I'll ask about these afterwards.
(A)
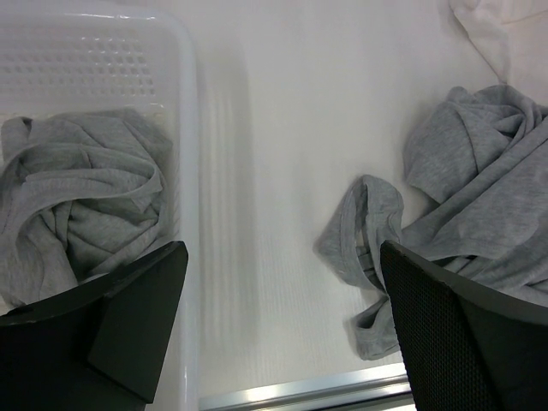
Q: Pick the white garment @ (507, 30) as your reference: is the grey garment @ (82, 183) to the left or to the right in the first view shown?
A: Left.
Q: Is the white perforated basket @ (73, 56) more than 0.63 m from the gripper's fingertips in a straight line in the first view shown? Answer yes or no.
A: No.
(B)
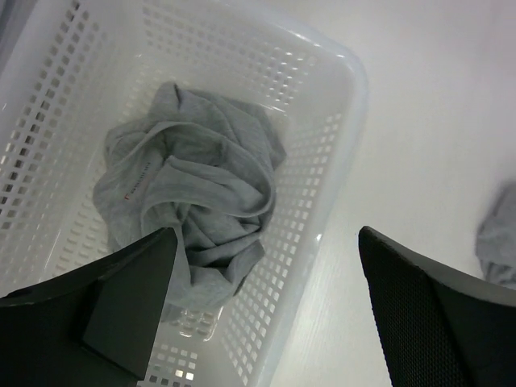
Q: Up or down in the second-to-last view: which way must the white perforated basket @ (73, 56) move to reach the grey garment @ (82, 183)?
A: Down.
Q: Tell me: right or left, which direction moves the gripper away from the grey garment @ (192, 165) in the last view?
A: Right.
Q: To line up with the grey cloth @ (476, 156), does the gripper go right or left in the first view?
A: Right.
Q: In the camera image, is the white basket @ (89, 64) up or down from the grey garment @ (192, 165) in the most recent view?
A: Up.
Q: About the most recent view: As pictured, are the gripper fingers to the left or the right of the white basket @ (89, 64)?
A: Right.
